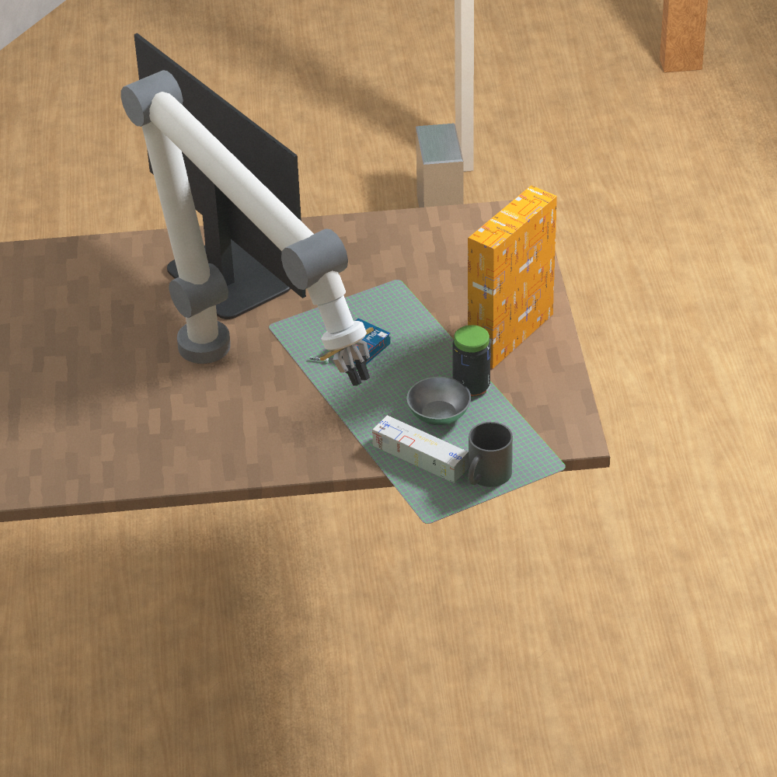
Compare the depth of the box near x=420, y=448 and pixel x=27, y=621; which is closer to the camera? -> box near x=420, y=448
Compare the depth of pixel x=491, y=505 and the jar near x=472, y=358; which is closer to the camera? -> jar near x=472, y=358
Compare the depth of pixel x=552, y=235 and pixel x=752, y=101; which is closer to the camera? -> pixel x=552, y=235
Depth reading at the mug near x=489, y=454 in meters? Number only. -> 3.86
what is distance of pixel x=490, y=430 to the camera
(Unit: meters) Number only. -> 3.92
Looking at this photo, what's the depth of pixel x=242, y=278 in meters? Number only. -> 4.36
